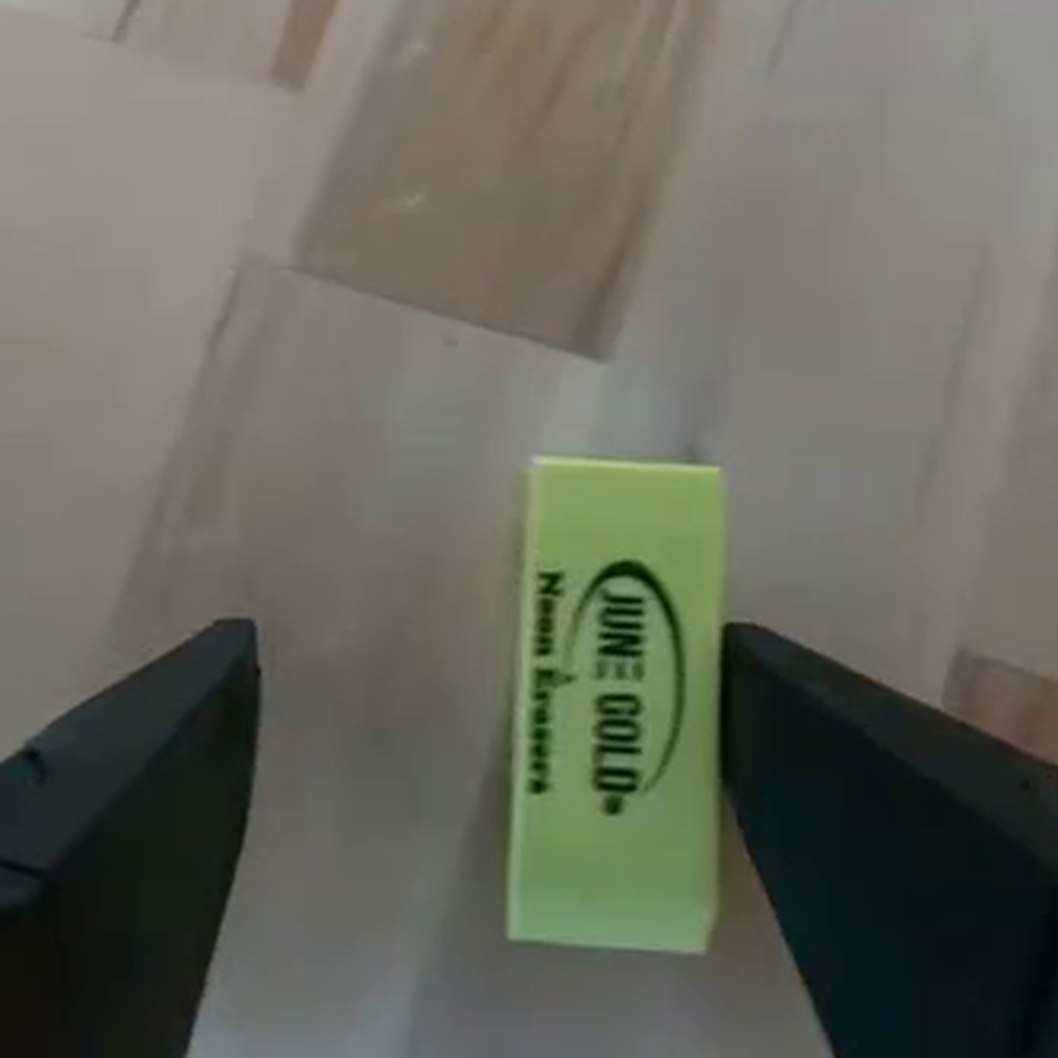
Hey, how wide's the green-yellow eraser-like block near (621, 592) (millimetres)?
20 millimetres
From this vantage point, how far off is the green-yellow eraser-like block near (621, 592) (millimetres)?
104 millimetres
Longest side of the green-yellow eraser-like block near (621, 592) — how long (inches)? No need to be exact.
2 inches
